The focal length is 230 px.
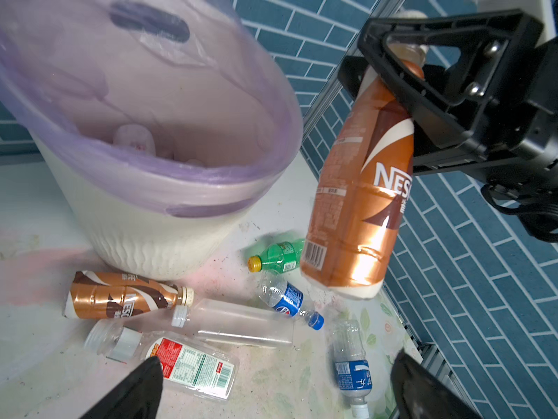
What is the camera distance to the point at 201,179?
0.571 ft

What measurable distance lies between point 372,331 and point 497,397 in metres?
0.35

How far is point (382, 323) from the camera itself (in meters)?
0.60

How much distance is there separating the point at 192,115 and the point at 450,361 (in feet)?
2.82

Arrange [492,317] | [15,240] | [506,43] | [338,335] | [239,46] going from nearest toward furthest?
[506,43], [239,46], [15,240], [338,335], [492,317]

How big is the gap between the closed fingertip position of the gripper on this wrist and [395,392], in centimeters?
5.0

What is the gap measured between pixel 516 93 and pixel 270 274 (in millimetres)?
403

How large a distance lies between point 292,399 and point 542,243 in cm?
55.9

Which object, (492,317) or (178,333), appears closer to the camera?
(178,333)

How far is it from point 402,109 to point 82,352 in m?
0.46

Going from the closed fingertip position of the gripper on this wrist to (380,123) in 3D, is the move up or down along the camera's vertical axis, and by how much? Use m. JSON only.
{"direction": "up", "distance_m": 0.103}

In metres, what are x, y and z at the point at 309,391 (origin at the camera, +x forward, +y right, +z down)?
(0.431, 0.059, 0.330)

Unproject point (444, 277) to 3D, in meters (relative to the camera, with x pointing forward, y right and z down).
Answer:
(0.605, 0.430, 0.169)

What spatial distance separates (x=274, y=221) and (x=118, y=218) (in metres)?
0.40

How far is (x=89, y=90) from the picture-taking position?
30.4 cm

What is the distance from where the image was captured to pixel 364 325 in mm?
572

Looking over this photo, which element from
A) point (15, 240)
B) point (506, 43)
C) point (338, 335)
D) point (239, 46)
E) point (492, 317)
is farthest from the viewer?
point (492, 317)

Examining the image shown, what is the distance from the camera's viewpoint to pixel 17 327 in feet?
0.97

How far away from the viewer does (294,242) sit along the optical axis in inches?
20.27

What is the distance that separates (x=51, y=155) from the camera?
0.569 ft

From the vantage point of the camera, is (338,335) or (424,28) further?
(338,335)

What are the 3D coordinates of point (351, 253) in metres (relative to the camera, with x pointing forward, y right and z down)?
(0.130, 0.040, 0.024)

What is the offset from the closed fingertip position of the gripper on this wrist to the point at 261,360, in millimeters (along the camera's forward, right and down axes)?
(329, -32, 205)

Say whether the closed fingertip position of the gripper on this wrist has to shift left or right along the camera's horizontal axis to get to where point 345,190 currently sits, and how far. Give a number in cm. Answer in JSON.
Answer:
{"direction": "right", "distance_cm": 4.0}

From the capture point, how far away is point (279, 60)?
551mm

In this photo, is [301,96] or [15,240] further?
[301,96]

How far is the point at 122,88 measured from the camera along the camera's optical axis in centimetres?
32.9
